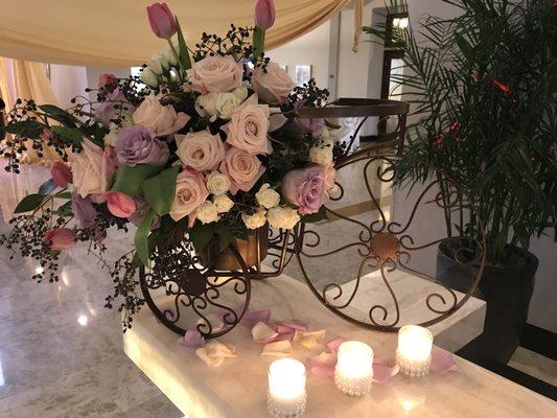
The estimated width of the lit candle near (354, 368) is 6 centimeters.
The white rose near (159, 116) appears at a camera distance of 115 centimeters.
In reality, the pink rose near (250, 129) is 8 centimeters wide.
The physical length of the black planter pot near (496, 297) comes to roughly 40 centimeters.
